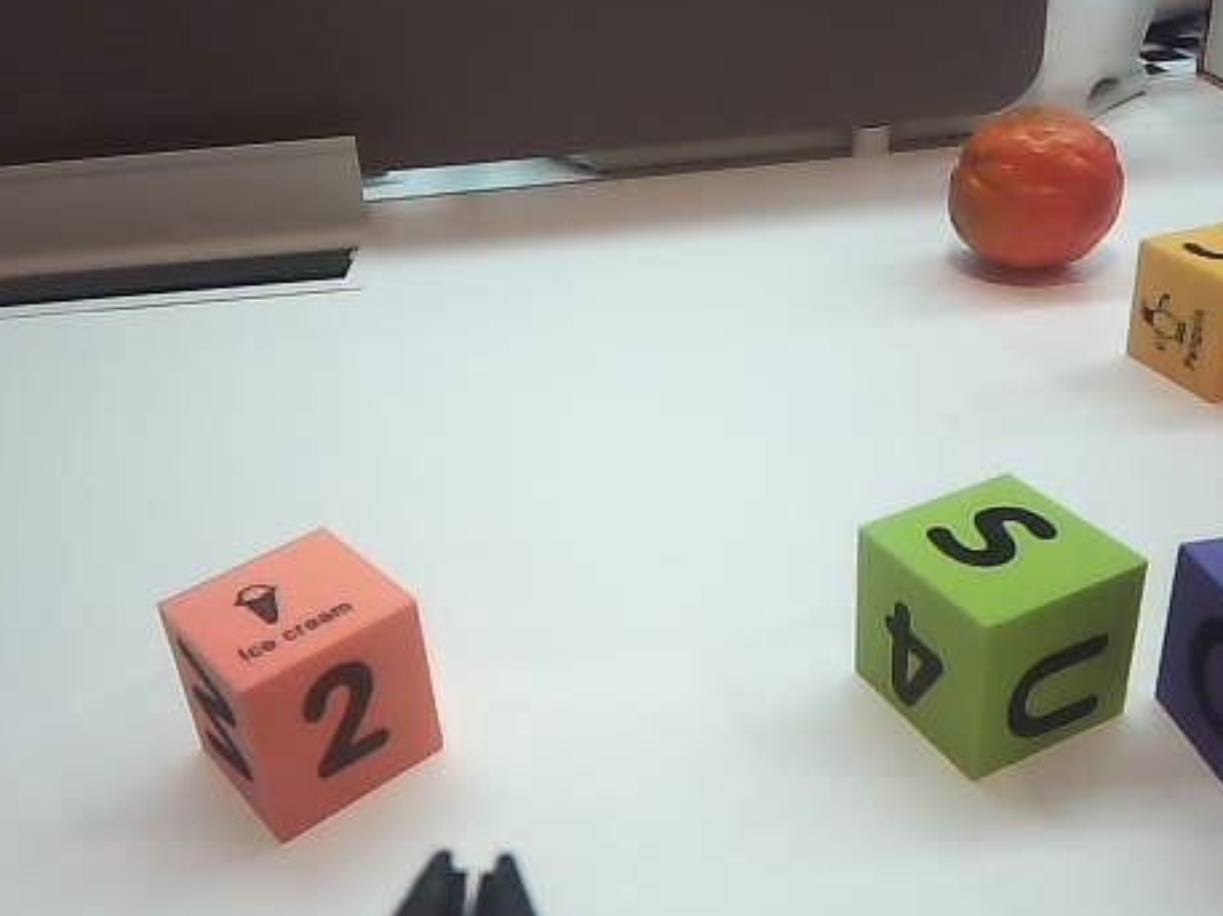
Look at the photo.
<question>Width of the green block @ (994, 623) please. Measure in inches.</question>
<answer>Somewhere near 3.2 in.</answer>
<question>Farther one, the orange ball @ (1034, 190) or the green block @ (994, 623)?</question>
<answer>That's the orange ball.</answer>
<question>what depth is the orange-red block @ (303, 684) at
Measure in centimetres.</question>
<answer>Maybe 29.8 cm.</answer>
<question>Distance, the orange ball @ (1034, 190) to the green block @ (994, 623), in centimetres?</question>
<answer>Best guess: 31.9 cm.</answer>
